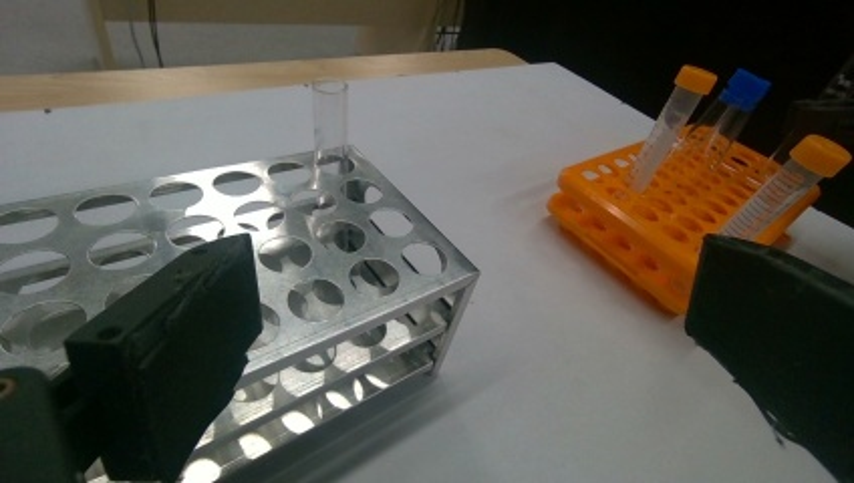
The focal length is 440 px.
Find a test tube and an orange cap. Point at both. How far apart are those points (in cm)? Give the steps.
Test tube: at (695, 81), depth ≈ 26.0 cm
Orange cap: at (822, 155), depth ≈ 20.6 cm
Gap in the image plane ≈ 6.2 cm
Depth gap = 26.0 - 20.6 = 5.4 cm
Straight-line distance = √(gap in the image plane² + depth gap²) = √(6.2² + 5.4²) = 8.2 cm
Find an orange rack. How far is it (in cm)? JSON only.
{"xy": [645, 228], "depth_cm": 27.3}
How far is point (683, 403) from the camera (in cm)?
24.1
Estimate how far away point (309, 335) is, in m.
0.14
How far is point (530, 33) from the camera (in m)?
1.40
